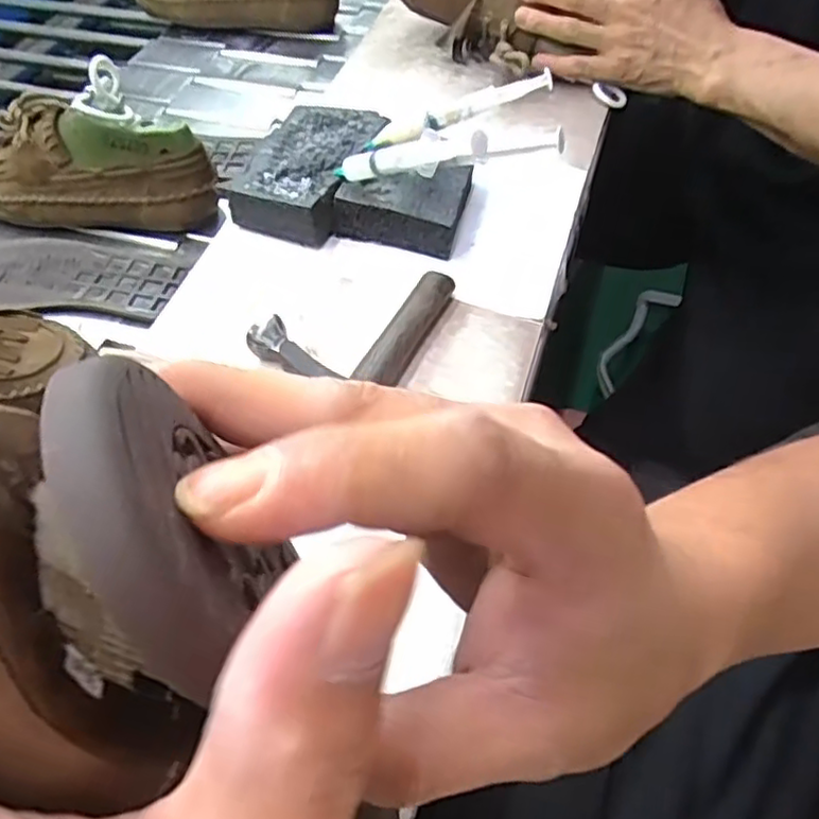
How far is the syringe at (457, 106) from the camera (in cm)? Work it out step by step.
Opposite edges: (365, 146), (552, 78)
True size ≈ 14.6 cm
Size in the image = sqrt((552 - 365)^2 + (146 - 78)^2) = 199 px
Focal length ≈ 690 px
Distance from the camera = focal length * true size / size in the image = 690 * 14.6 / 199 = 50.6 cm
